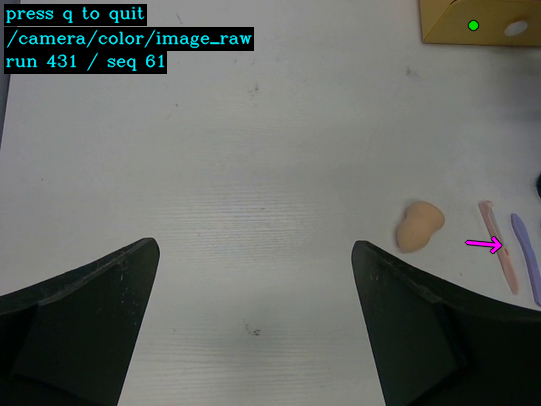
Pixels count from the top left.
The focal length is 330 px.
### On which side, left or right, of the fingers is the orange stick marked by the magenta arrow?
right

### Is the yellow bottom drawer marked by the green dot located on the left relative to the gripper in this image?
no

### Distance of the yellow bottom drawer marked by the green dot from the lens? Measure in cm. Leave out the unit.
37.0

